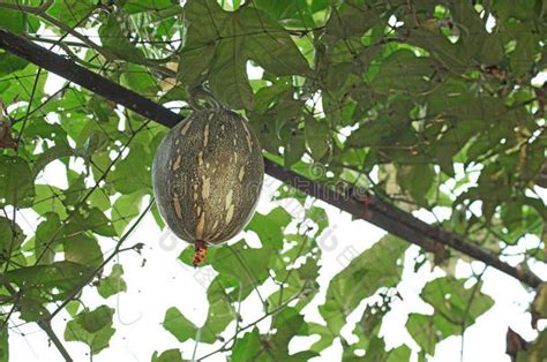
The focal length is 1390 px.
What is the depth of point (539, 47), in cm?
193.1
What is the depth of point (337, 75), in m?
1.820
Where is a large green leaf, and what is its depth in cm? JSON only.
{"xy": [91, 329], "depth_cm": 189.7}
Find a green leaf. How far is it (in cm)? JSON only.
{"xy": [362, 280], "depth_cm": 222.1}
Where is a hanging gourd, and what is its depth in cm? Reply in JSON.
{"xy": [208, 176], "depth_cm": 166.0}
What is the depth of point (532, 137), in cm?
206.5
